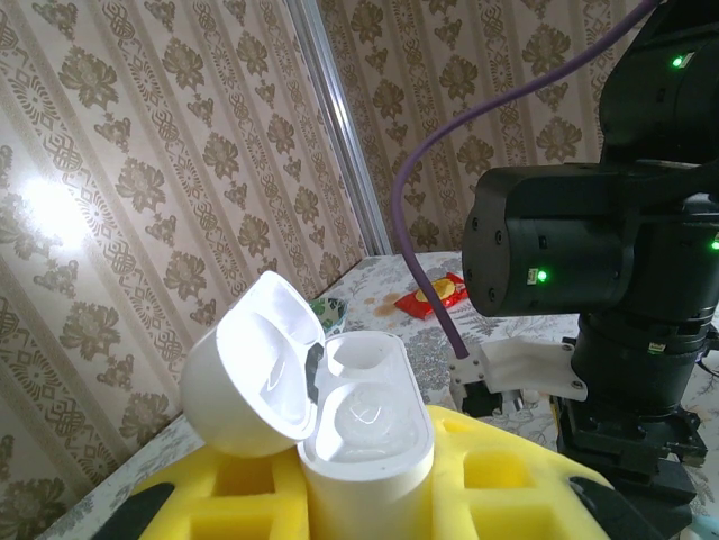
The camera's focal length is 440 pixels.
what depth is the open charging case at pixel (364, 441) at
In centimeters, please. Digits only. 7.0
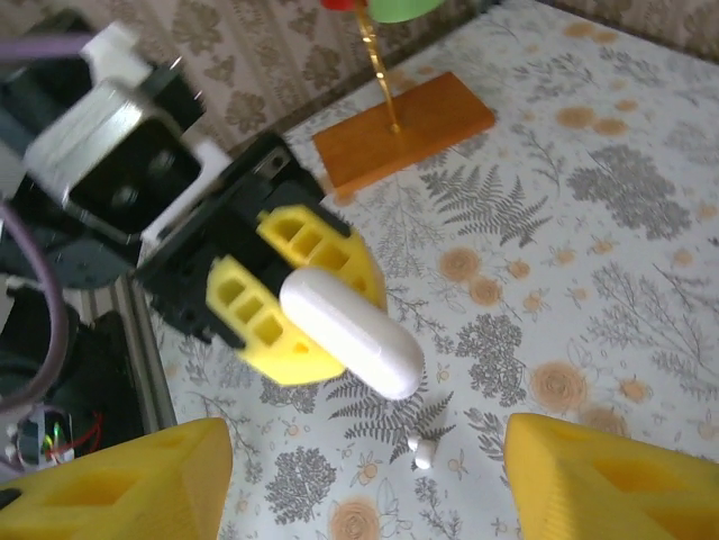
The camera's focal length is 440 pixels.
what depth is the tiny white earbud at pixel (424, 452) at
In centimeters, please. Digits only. 34.0
